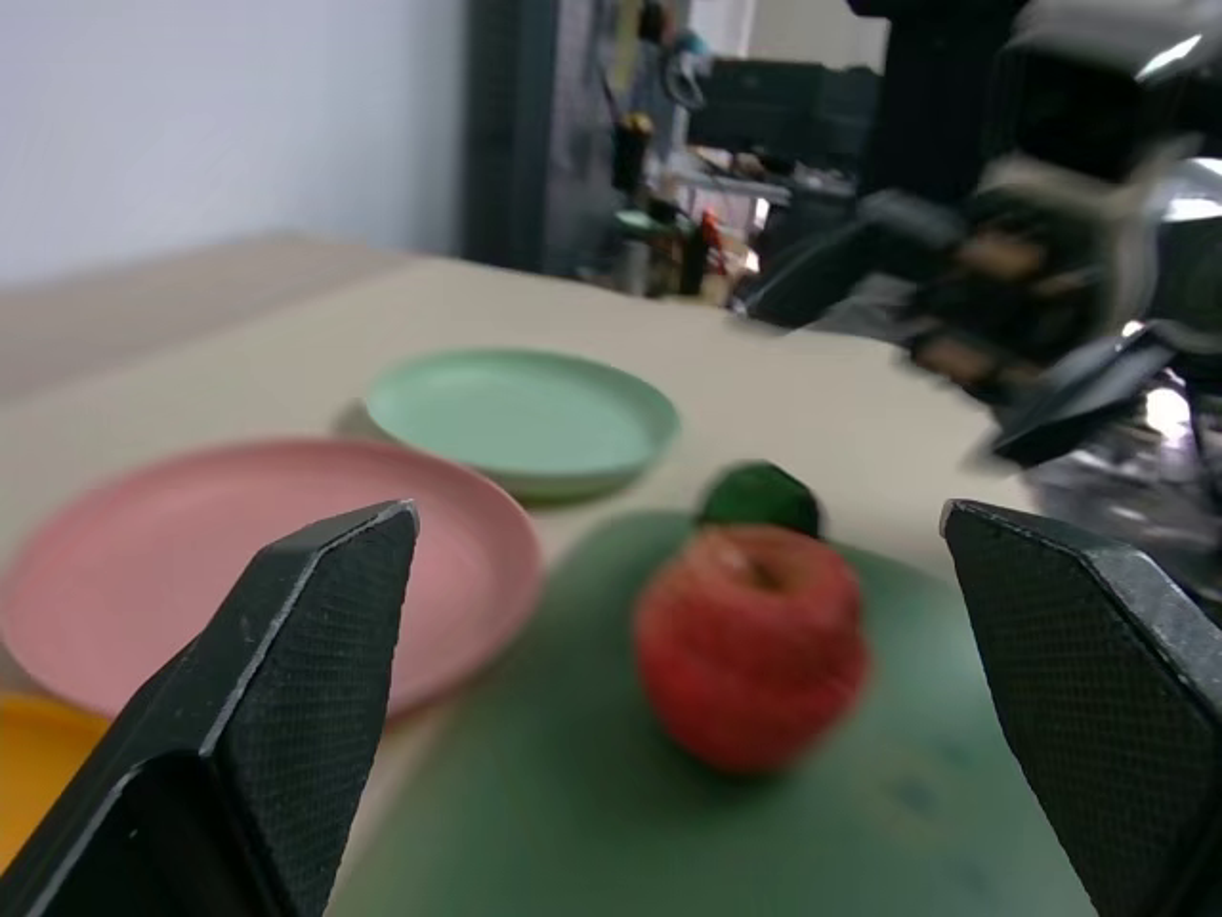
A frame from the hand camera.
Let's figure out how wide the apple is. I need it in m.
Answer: 0.079
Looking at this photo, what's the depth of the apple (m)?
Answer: 0.217
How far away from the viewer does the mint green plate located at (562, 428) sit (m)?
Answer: 0.476
